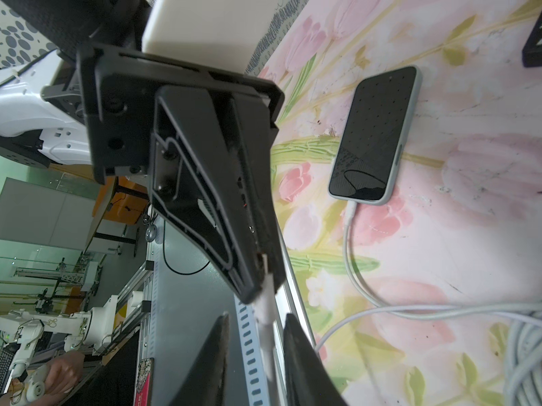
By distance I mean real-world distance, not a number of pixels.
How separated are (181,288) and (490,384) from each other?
20.42 inches

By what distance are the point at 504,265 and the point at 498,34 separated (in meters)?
0.194

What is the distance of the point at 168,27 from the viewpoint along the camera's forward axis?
90mm

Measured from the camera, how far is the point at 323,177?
32.5cm

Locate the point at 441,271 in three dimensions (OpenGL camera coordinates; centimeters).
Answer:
(14.4, -5.4, -20.6)

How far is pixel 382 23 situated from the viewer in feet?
1.048

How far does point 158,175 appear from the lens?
0.362ft

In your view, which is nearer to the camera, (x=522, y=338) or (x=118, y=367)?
(x=522, y=338)

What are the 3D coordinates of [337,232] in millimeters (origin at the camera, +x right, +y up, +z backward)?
(80, -34, -287)

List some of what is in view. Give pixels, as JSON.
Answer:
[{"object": "charging cable plug", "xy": [265, 293]}]

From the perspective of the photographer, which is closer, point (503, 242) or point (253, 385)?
point (503, 242)

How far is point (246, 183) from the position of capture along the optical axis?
9.3 cm

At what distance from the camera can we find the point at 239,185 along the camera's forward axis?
0.310ft

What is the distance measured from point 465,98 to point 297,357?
0.886ft

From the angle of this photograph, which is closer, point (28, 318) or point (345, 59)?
point (345, 59)

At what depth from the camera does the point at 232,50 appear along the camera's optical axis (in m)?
0.104

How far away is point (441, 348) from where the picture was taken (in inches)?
7.63

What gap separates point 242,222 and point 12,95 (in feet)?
1.003
